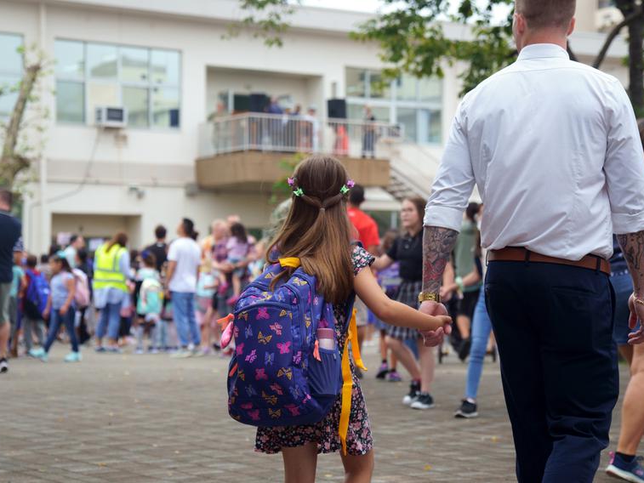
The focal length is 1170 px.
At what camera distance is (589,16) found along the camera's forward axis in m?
47.3

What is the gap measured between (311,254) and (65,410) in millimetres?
6078

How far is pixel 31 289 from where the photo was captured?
1788 cm

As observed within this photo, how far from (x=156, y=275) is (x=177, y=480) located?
45.8 ft

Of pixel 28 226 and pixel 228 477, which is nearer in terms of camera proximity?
pixel 228 477

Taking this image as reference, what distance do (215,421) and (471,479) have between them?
10.4ft

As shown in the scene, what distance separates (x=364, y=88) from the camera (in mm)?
37097

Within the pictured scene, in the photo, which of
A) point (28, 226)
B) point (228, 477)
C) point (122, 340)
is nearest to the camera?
point (228, 477)

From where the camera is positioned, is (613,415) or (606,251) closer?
(606,251)

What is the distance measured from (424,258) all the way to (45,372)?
10841mm

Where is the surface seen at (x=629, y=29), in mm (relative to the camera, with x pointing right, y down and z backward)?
(4314, -2981, -16386)

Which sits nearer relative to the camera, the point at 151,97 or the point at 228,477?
the point at 228,477

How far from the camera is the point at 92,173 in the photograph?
32.7 m

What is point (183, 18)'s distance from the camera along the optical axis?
33771 mm

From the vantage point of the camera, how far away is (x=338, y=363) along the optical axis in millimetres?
4387

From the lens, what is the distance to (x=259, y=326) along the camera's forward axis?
4.26m

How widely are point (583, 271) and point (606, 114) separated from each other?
57cm

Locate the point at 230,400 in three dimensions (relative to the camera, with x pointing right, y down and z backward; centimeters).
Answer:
(-34, 60, -440)

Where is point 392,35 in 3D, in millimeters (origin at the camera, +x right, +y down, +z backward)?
(1028, -3003, -16971)

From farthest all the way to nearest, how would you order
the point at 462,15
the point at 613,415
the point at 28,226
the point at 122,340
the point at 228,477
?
1. the point at 28,226
2. the point at 122,340
3. the point at 462,15
4. the point at 613,415
5. the point at 228,477

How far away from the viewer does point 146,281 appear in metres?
20.1

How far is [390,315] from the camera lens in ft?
14.9

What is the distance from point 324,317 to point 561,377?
91 cm
